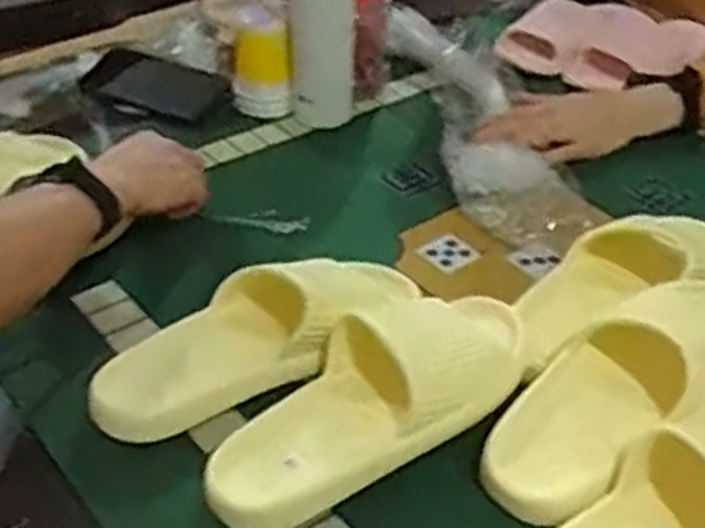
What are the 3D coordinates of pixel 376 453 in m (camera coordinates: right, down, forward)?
(0.016, 0.124, 0.609)

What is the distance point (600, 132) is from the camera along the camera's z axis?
94.3cm

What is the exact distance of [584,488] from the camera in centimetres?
58.1

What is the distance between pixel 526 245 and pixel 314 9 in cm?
30.8

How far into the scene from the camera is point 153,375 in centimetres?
65.8

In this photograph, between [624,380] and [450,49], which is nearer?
[624,380]

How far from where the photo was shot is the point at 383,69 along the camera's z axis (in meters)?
1.043

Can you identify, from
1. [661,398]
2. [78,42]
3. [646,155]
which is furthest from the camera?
[78,42]

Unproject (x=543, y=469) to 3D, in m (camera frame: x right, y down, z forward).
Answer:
(0.123, 0.132, 0.597)

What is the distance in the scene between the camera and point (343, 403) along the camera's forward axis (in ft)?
2.062

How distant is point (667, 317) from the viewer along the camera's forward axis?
0.659 meters

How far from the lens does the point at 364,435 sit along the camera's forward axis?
2.012 ft

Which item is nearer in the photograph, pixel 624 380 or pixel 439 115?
pixel 624 380

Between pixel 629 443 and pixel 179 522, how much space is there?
289 millimetres

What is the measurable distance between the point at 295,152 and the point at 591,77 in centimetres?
37.1

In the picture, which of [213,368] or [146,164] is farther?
[146,164]

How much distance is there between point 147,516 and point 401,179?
44.4 cm

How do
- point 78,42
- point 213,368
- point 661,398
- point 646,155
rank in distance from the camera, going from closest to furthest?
point 661,398, point 213,368, point 646,155, point 78,42

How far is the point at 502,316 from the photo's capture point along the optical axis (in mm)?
701

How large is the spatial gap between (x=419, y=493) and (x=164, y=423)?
0.182 meters

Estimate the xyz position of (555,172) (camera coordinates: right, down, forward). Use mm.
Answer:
(192, -86, 879)

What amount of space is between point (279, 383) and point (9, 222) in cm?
21.5

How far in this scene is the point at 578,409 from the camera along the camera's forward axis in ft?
2.038
